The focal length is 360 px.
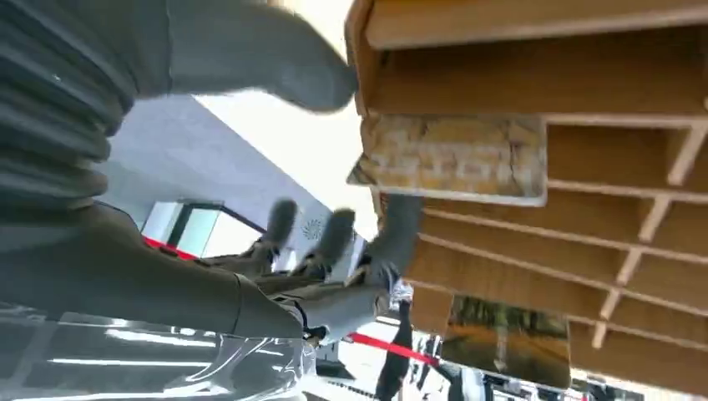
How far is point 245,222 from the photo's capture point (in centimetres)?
356.8

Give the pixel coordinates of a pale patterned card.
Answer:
(456, 159)

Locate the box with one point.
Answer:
(584, 91)
